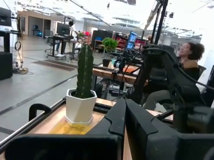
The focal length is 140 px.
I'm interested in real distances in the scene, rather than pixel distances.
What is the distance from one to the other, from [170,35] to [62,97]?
4.281 metres

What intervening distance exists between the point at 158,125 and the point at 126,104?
0.030 m

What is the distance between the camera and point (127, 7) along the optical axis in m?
4.874

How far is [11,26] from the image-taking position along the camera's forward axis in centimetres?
379.3

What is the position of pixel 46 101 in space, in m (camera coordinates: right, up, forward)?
(-1.065, -0.391, 2.598)

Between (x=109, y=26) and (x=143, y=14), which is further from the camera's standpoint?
(x=109, y=26)

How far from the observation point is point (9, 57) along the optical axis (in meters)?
3.295

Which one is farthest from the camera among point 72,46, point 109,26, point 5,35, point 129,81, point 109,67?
point 72,46

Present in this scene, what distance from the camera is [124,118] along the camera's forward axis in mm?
76

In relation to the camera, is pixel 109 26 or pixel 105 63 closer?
pixel 105 63

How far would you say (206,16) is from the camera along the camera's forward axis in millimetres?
4484

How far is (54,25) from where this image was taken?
19.175 ft

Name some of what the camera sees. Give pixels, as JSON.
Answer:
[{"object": "seated person", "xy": [189, 60]}]

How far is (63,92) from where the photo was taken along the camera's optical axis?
3.094 metres

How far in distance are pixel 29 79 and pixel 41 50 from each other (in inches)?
119.67

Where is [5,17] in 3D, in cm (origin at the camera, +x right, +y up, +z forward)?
(-242.1, 149.1, 354.0)

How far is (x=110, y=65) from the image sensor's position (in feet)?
7.341

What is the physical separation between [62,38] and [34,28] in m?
1.475
